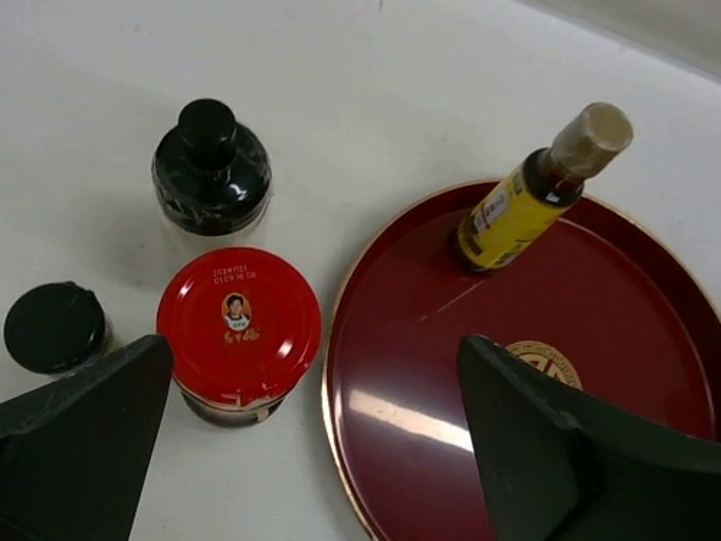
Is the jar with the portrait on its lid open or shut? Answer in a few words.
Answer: It is shut
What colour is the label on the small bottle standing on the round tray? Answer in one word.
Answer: Yellow
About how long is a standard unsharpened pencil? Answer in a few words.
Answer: About 19 centimetres
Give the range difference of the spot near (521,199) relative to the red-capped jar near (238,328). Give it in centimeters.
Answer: About 10 centimeters.
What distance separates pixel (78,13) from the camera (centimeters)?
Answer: Roughly 41 centimeters from the viewpoint.
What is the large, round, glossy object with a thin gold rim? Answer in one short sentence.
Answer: It is a dark red tray.
